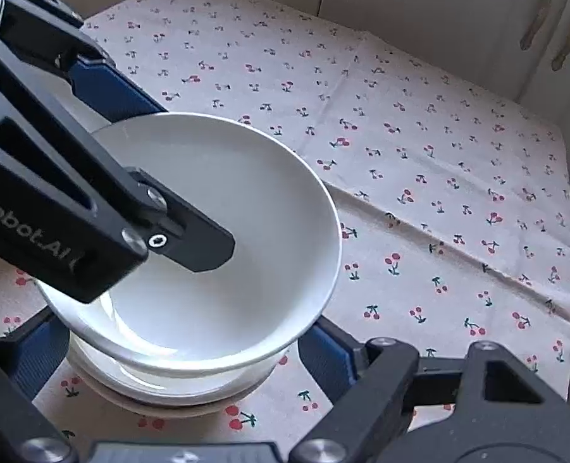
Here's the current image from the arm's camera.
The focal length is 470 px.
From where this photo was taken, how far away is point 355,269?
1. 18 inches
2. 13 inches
2
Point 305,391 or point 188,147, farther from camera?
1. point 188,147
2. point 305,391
2
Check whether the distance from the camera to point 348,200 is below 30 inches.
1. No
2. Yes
2
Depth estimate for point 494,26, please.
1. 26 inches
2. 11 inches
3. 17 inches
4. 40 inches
1
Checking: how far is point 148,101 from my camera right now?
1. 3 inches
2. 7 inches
2
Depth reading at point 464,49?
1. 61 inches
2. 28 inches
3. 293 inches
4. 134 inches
2
